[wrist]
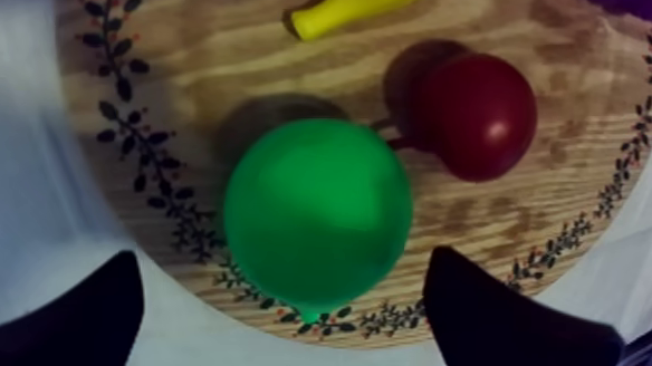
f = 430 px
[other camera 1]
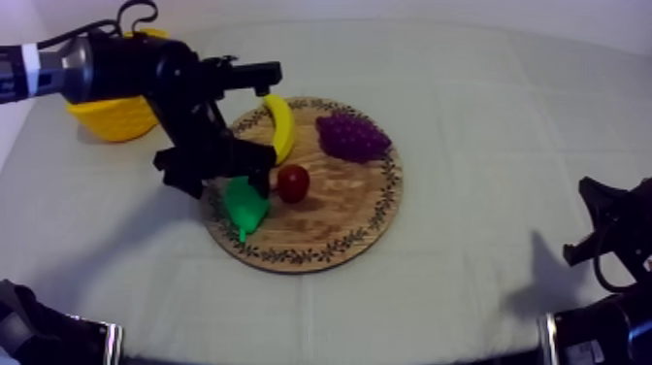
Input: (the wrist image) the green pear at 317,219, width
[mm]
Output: 70 mm
